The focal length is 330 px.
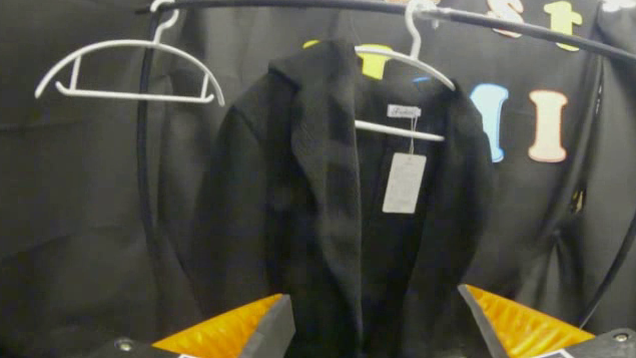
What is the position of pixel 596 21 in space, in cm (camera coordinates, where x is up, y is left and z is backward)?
(58.9, -94.9, -65.1)

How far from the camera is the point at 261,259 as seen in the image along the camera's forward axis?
30.3 centimetres

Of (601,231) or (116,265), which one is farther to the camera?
(116,265)

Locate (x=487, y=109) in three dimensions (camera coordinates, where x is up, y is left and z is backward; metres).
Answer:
(0.243, -0.543, -0.901)

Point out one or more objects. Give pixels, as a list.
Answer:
- empty hanger [127, 71]
- white hanger [415, 38]

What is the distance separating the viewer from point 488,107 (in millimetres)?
897

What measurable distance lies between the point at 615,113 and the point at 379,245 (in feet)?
3.007

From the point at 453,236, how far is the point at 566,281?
2.853 ft

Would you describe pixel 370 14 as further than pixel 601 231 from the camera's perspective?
Yes

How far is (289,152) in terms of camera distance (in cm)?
28.4

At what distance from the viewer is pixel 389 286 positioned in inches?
18.99

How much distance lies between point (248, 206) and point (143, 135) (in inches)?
14.86

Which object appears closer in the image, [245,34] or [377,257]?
[377,257]

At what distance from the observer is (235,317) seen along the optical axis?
0.441ft

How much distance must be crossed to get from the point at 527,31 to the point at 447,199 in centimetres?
27.8

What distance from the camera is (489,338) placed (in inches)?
3.76

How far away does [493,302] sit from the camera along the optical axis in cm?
12.5

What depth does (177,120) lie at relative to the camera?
1.114m
